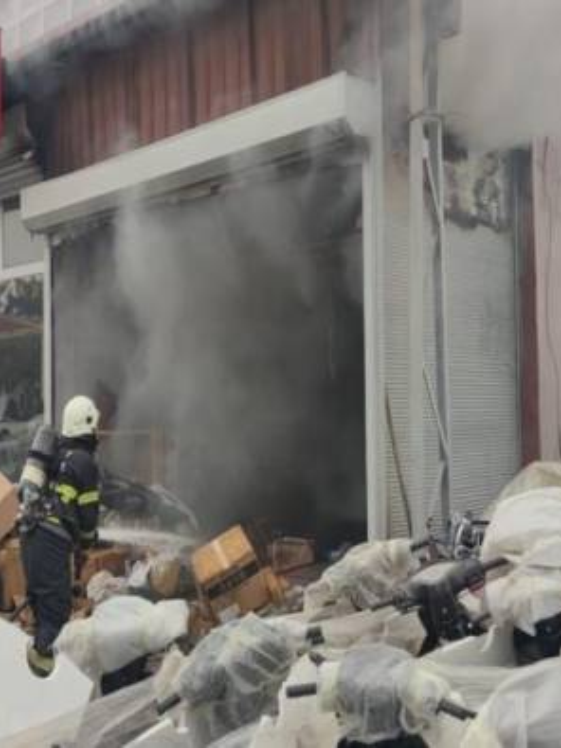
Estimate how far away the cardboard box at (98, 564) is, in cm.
681.2
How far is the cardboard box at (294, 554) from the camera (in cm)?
684.4
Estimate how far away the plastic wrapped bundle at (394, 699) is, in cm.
226.8
